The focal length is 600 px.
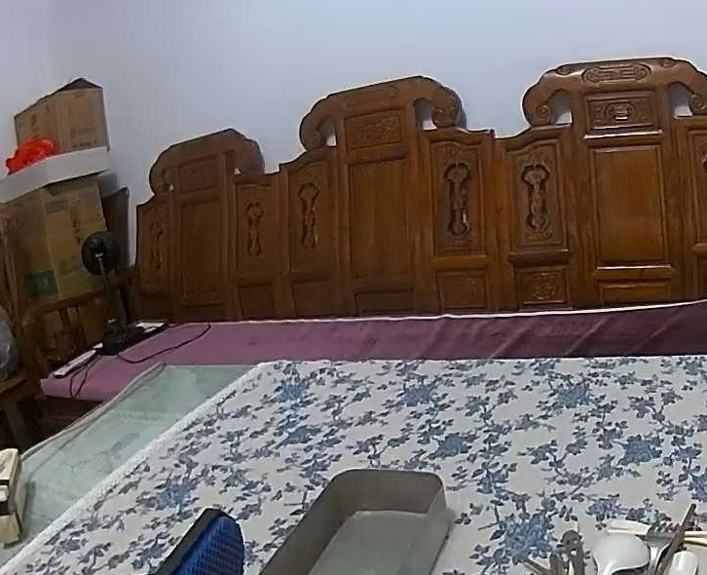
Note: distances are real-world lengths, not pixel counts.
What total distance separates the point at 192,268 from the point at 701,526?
6.287 ft

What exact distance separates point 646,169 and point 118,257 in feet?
5.756

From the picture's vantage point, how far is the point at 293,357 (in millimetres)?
1525

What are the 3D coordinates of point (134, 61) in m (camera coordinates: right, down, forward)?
(-0.916, -0.905, 2.199)

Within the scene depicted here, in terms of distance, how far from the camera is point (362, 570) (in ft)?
1.708

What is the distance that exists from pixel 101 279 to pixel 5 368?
0.487 metres

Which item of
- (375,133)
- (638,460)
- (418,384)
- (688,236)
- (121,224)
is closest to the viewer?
(638,460)

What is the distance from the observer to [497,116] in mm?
1611

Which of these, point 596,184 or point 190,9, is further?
point 190,9

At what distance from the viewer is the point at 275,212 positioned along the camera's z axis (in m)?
1.944

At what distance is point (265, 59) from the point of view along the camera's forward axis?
1923 millimetres

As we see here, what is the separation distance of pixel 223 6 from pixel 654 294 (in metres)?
1.709

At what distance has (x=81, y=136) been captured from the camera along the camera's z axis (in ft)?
7.319

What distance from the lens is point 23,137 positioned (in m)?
2.256

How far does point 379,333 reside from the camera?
5.165 ft

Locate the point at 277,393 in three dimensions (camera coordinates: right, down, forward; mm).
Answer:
(-134, 176, 1012)

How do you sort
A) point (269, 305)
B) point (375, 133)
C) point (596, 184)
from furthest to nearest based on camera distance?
1. point (269, 305)
2. point (375, 133)
3. point (596, 184)

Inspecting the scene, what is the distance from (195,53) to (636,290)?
5.598 ft

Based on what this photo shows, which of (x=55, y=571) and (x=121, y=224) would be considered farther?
(x=121, y=224)

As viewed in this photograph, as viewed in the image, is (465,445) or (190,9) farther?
(190,9)

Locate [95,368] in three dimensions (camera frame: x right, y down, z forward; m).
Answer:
(-0.823, 0.230, 1.762)

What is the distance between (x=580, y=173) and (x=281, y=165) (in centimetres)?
94.5

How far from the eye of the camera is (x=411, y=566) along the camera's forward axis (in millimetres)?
462
